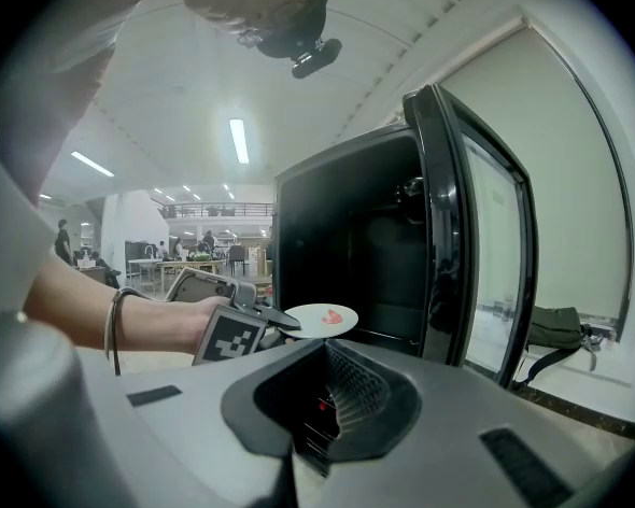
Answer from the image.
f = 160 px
For this image, is the camera closer to the fridge door located at (473, 247) or not, when compared with point (202, 153)?
1. No 2. Yes
Answer:
2
distance camera the plate located at (321, 314)
1. 9 inches 2. 13 inches 3. 6 inches
Answer:
2
If you stretched a string from the plate located at (321, 314) straight to the fridge door located at (473, 247), how long would it be?
1. 11 inches 2. 22 inches
Answer:
1
